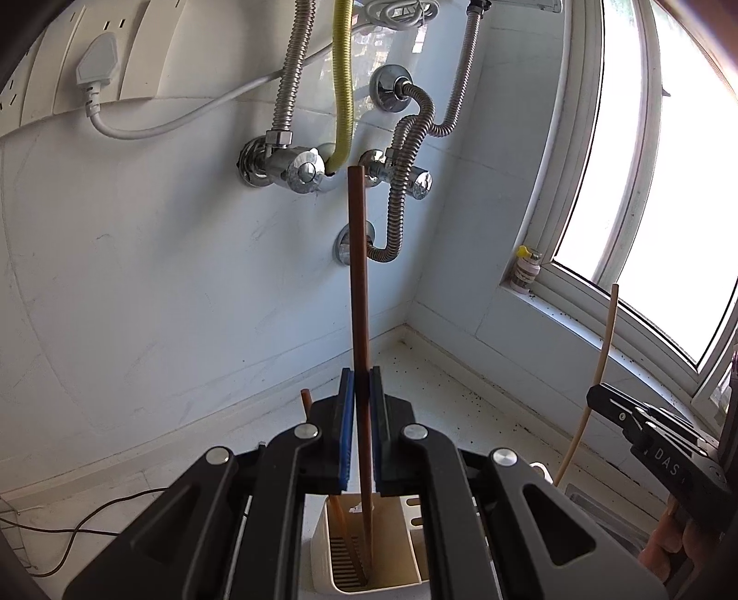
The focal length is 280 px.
10 cm — is the pale chopstick at [599, 369] closer than that to the camera? (Y/N)
N

What distance is the valves at [302, 173] from the camera at?
about 17.3 cm

how much deeper in the frame is point [476, 431] than the wall at [138, 276]
about 25.8 cm

